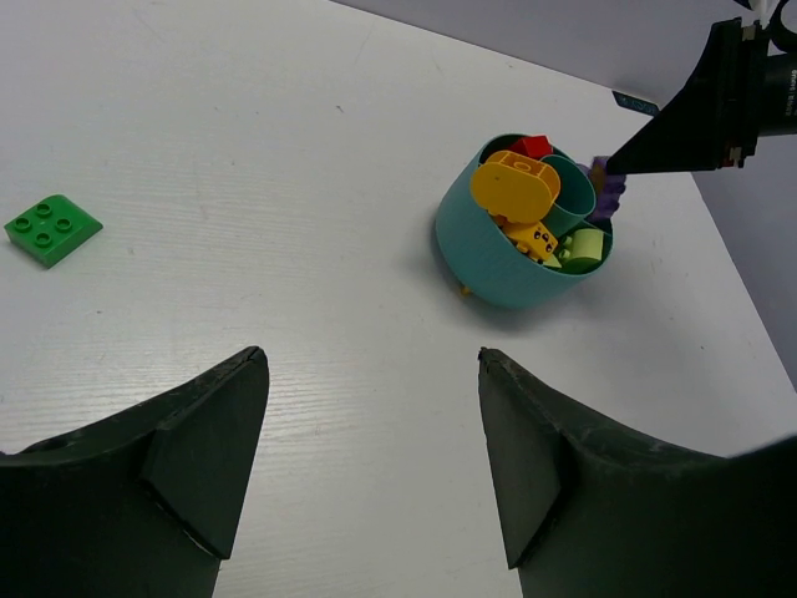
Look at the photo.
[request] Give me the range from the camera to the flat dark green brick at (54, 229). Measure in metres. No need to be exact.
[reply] 0.33 metres
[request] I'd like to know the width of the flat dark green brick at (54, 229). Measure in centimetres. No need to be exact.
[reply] 4 centimetres
